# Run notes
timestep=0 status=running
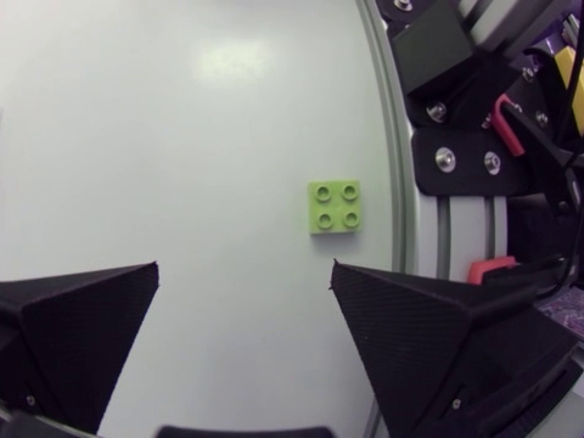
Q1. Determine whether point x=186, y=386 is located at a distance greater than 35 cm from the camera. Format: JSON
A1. {"answer": false}

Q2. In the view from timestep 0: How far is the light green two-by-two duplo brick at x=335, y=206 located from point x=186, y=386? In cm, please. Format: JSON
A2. {"answer_cm": 18}

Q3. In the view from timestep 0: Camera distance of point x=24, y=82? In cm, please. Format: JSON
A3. {"answer_cm": 19}

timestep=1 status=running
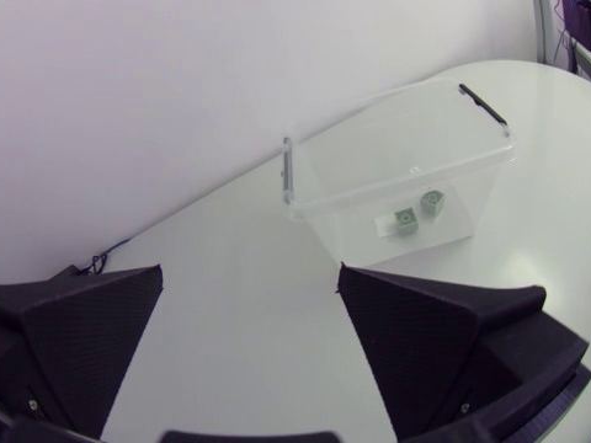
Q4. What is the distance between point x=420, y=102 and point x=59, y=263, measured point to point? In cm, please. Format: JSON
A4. {"answer_cm": 100}

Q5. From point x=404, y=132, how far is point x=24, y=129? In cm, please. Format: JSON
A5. {"answer_cm": 76}

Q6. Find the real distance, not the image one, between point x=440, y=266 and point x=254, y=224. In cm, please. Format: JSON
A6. {"answer_cm": 35}

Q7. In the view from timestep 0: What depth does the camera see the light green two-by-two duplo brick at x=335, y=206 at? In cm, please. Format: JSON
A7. {"answer_cm": 17}

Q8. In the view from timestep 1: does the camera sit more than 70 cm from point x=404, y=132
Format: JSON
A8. {"answer": false}

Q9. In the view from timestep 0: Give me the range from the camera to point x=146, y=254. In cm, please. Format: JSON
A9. {"answer_cm": 18}

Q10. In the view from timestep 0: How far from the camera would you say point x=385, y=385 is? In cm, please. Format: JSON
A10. {"answer_cm": 7}

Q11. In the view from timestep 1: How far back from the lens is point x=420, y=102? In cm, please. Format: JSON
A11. {"answer_cm": 37}

